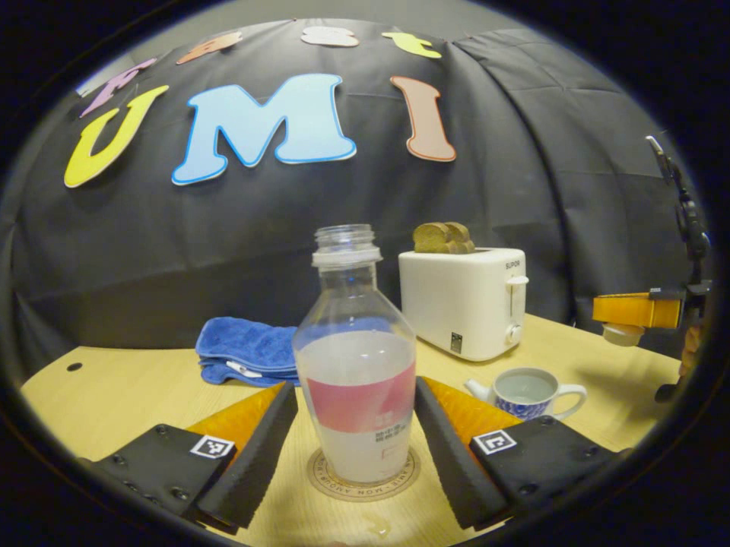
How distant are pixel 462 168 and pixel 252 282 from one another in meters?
0.547

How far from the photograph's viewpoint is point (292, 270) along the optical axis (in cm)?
43.9

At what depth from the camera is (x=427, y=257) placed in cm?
39.3

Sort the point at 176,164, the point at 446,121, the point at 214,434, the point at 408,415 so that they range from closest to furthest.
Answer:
the point at 214,434 → the point at 408,415 → the point at 176,164 → the point at 446,121

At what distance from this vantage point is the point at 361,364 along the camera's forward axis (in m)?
0.102

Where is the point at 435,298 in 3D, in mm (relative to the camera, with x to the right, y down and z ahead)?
(116, 46, 386)

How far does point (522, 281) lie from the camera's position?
30.7cm

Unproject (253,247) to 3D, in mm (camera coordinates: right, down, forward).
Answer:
(-204, -56, 411)

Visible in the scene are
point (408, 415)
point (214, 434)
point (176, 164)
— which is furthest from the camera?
point (176, 164)

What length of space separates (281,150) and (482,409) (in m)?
0.503

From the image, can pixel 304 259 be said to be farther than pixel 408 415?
Yes

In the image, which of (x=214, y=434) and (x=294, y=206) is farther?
(x=294, y=206)

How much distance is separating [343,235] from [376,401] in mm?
94

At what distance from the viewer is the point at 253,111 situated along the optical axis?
35.5cm

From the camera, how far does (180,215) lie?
355 millimetres

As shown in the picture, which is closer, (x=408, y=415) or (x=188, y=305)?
(x=408, y=415)

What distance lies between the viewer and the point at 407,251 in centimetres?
50.4

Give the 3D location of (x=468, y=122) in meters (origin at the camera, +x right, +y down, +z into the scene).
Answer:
(0.284, -0.452, 0.484)

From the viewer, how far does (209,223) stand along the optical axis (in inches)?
14.84

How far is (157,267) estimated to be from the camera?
358 mm

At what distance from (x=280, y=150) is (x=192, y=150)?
0.190 m

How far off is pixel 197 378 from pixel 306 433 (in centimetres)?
25.2

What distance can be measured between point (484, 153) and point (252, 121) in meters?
0.551
